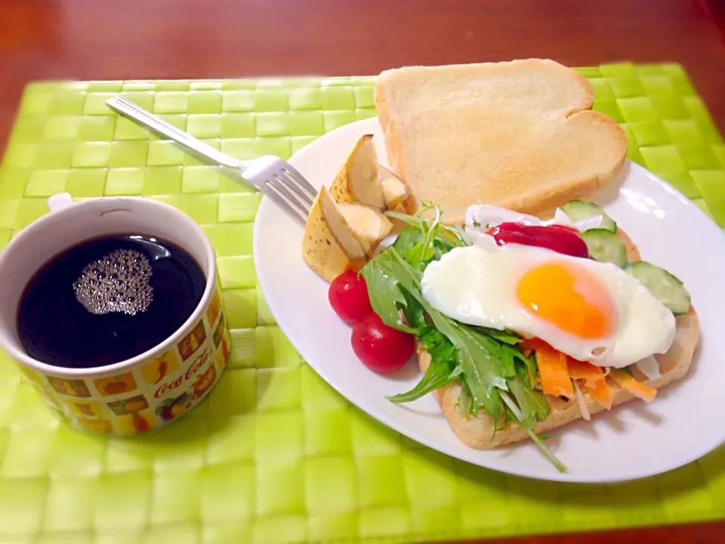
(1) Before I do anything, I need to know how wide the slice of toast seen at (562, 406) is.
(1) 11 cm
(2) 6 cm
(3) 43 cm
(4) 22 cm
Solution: 1
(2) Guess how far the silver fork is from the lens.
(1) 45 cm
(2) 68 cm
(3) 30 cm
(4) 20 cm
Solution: 1
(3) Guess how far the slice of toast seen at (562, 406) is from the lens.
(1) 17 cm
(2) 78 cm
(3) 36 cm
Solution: 3
